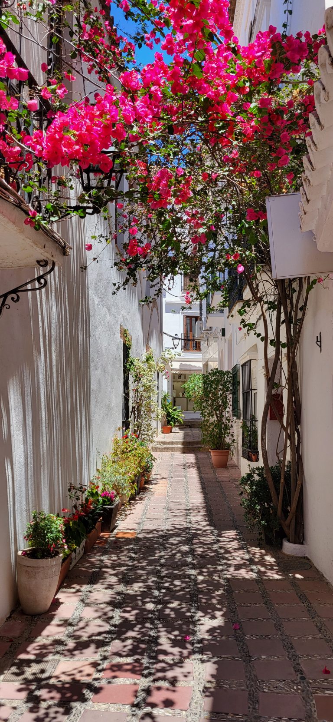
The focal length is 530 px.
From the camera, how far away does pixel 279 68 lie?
11.8 ft

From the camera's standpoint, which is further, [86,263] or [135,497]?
[135,497]

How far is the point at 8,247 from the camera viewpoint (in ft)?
10.8

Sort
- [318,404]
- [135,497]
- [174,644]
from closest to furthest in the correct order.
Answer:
[174,644] → [318,404] → [135,497]

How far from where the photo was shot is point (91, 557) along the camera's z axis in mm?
5457

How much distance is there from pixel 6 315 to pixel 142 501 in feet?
17.2

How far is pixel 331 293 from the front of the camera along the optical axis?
4578mm

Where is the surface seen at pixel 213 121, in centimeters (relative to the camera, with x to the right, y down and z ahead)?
(35, -175, 385)

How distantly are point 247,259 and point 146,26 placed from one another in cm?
247

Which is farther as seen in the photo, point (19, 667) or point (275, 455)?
point (275, 455)

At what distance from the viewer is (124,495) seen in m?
7.70

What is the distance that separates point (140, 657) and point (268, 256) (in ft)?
13.5

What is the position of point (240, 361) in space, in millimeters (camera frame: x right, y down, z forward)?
(1578, 14, 11188)

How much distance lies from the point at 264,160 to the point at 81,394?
333cm

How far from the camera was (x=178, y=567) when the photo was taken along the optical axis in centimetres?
518

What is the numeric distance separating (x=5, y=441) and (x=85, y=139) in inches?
85.3

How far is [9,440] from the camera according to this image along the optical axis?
3.91 m

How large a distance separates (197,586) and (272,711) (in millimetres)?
1919

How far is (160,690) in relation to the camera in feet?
9.67

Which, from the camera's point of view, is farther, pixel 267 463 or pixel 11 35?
pixel 267 463

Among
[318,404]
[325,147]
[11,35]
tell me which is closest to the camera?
[325,147]

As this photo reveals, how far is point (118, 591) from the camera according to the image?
4.51m

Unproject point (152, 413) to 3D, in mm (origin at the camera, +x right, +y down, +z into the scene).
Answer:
(-336, 1245, 12555)
